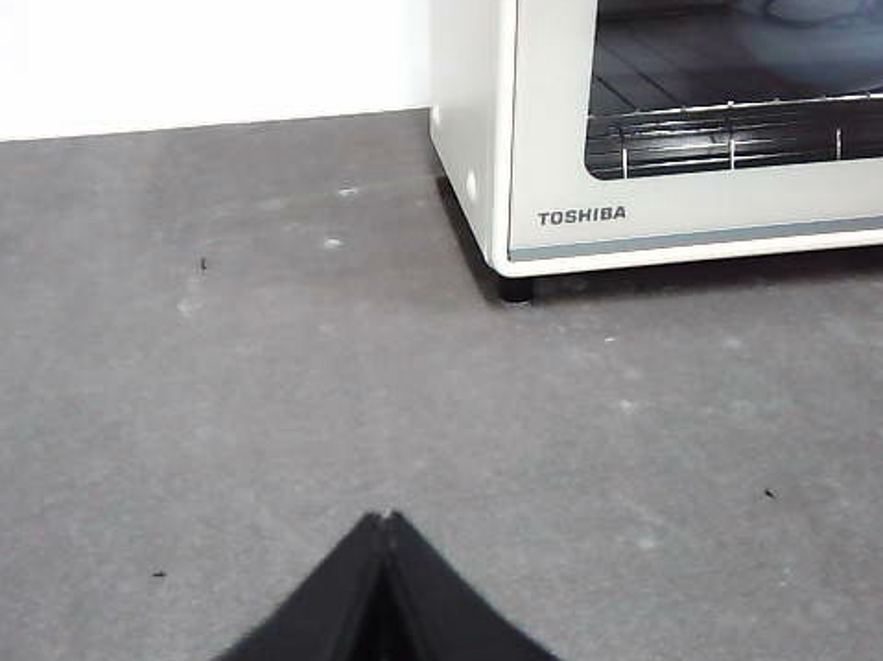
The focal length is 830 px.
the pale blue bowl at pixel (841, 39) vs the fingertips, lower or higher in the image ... higher
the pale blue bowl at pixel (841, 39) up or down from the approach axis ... up
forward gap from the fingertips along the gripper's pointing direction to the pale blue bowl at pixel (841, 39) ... 281 mm
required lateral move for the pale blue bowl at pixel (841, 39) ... right
